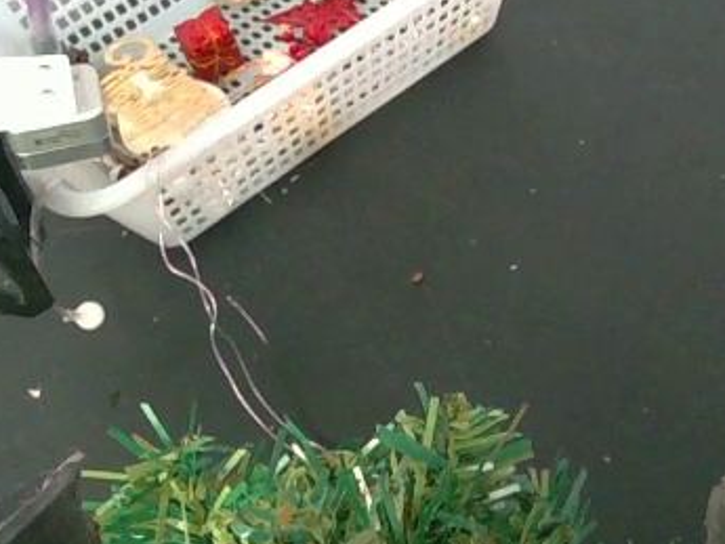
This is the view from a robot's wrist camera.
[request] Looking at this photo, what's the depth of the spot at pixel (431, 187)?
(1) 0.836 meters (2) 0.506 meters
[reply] 2
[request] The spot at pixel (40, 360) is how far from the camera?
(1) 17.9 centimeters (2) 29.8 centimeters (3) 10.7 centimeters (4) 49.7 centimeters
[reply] 4
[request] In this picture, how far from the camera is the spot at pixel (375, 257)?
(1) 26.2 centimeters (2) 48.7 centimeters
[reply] 2
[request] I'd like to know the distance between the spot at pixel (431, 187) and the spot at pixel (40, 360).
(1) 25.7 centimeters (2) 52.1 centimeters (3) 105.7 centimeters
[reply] 1
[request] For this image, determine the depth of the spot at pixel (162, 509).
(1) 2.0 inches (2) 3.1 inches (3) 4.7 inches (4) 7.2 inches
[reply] 4
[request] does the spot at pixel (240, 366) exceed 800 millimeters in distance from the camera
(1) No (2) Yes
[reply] 1
